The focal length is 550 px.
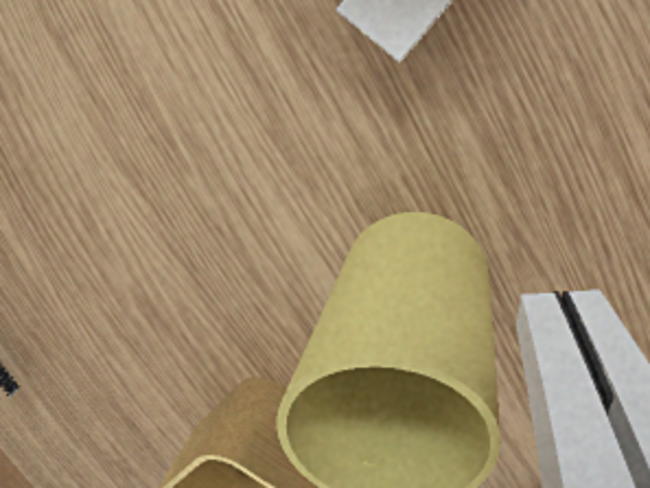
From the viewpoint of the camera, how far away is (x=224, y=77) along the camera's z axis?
0.235 m

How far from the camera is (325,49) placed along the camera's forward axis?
21.9 cm

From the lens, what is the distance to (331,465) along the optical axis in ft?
0.595

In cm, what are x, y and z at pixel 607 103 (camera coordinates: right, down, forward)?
(11.7, -5.5, 20.0)

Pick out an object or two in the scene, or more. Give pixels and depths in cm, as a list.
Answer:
- mug (392, 412): 21.5 cm

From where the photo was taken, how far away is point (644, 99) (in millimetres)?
195

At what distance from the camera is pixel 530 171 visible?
0.220 meters

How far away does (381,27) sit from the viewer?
0.618 feet

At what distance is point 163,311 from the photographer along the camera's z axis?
301 millimetres

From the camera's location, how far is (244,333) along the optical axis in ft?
0.958

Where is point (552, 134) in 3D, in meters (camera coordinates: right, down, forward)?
(0.095, -0.044, 0.211)
